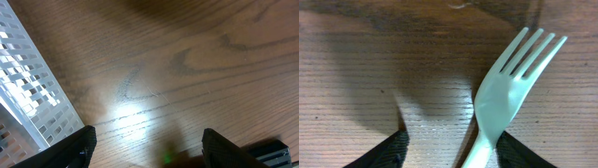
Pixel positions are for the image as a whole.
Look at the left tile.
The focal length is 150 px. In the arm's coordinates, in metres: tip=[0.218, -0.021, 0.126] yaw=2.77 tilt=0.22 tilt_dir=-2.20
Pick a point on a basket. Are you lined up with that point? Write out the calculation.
Basket: at (32, 88)
Going straight down, the gripper lands at: (143, 86)
Offset right in the picture ~ -0.128 m
Offset up in the picture ~ 0.009 m
Picture right, in the arm's axes = (cos(yaw), sin(yaw)) = (cos(2.77), sin(2.77)) = (-0.932, 0.363)
Picture up, in the arm's axes = (-sin(yaw), cos(yaw)) = (-0.363, -0.932)
Move = offset right * picture right + offset up * picture up = -0.128 * (-0.932, 0.363) + 0.009 * (-0.363, -0.932) = (0.116, -0.055) m
Goal = tip + move = (0.218, -0.021) + (0.116, -0.055) = (0.334, -0.076) m
Distance to move = sqrt(0.116**2 + (-0.055)**2) = 0.128 m
Lined up (within 0.02 m)? 0.128 >= 0.02, so no
